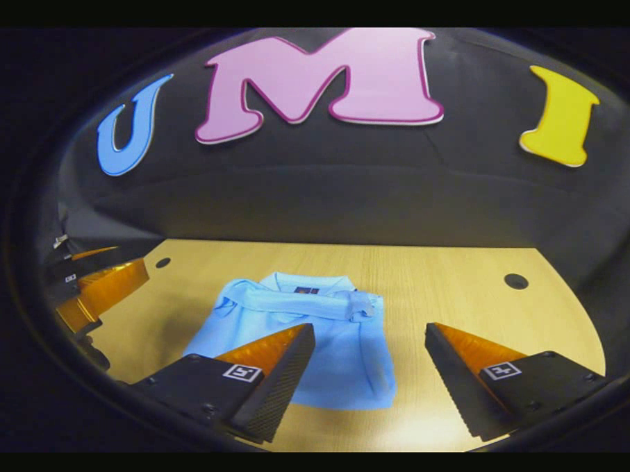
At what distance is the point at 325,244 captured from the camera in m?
0.52

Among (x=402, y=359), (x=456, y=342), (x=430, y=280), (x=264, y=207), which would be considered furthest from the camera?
(x=264, y=207)

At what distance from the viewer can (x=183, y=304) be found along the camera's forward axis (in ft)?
1.31

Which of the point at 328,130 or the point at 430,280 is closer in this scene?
the point at 328,130

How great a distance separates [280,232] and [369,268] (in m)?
0.22

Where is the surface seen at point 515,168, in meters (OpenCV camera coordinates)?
(0.347, -0.148, 0.258)

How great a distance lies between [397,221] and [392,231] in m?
0.03

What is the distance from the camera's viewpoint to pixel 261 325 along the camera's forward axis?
32.7 centimetres

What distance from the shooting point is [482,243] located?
41.4cm

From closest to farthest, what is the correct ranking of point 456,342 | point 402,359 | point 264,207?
point 456,342 → point 402,359 → point 264,207

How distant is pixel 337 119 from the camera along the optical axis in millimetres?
289

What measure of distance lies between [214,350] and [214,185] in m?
0.35

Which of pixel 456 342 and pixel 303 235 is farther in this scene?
pixel 303 235

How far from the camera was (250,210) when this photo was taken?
47.5 centimetres

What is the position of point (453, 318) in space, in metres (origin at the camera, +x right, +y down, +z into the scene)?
(0.218, 0.156, 0.283)

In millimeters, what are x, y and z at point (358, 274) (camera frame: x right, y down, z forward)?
(84, 86, 421)

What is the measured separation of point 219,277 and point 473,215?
0.57m

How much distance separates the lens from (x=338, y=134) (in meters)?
0.31

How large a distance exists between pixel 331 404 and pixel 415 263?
34.6 cm

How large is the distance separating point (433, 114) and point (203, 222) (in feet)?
1.90

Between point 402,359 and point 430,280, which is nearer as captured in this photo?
point 402,359

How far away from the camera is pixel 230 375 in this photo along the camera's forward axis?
7.3 centimetres

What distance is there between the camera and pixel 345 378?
0.23 m
